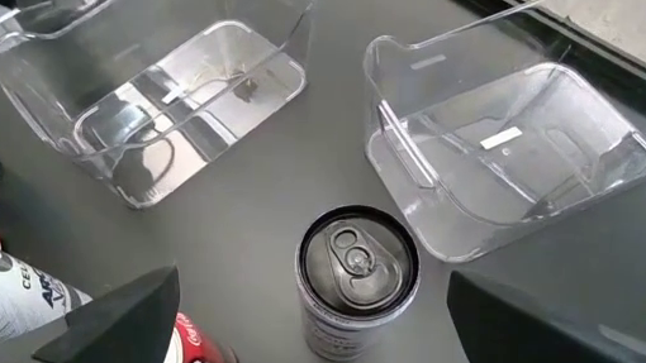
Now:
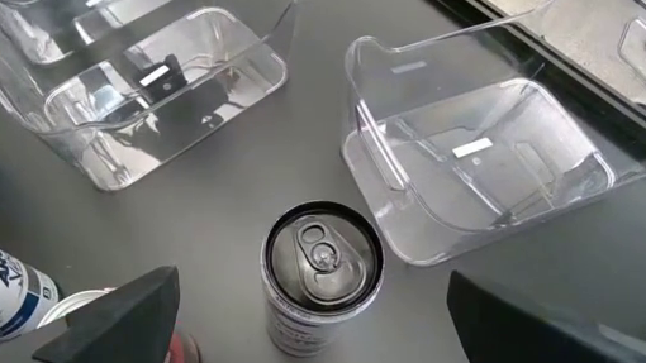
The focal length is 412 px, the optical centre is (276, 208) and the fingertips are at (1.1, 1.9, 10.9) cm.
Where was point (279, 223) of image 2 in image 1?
[311, 229]
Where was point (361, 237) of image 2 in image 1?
[394, 238]
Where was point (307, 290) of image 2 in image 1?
[343, 295]
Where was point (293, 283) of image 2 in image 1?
[329, 289]
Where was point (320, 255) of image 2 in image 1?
[354, 260]
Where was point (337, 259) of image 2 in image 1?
[372, 263]
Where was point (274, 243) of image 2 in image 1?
[307, 250]
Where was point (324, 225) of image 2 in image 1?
[356, 229]
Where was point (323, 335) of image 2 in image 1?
[362, 340]
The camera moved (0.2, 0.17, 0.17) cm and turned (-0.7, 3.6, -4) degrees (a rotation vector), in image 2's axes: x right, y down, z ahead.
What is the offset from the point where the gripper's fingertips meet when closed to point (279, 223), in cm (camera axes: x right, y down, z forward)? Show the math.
Match in image 1: (311, 229)
Lens distortion: small
With the camera's turn undone = (311, 229) rotated by (0.7, -3.6, 4) degrees = (284, 225)
Disparity in x = 284 - 279 = 5 px, too small to triangulate
Depth by eye ≈ 19.0 cm
Right of the camera = (x - centre x) * depth / focal length = (279 - 276) * 19.0 / 412 = 0.1 cm
Down from the camera = (y - centre y) * depth / focal length = (223 - 208) * 19.0 / 412 = 0.7 cm
From the fingertips = (right, down, depth) - fingertips = (0.1, 0.7, 19.0) - (1.1, 1.9, 10.9) = (-1.0, -1.2, 8.1) cm
Between the fingers? no
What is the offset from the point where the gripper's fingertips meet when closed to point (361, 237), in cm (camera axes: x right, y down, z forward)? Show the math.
Match in image 1: (394, 238)
Lens distortion: small
With the camera's turn undone = (394, 238) rotated by (0.7, -3.6, 4) degrees = (364, 240)
Disparity in x = 364 - 361 = 3 px, too small to triangulate
Depth by eye ≈ 18.7 cm
Right of the camera = (x - centre x) * depth / focal length = (361 - 276) * 18.7 / 412 = 3.9 cm
Down from the camera = (y - centre y) * depth / focal length = (237 - 208) * 18.7 / 412 = 1.3 cm
From the fingertips = (right, down, depth) - fingertips = (3.9, 1.3, 18.7) - (1.1, 1.9, 10.9) = (2.8, -0.6, 7.8) cm
Between the fingers? no
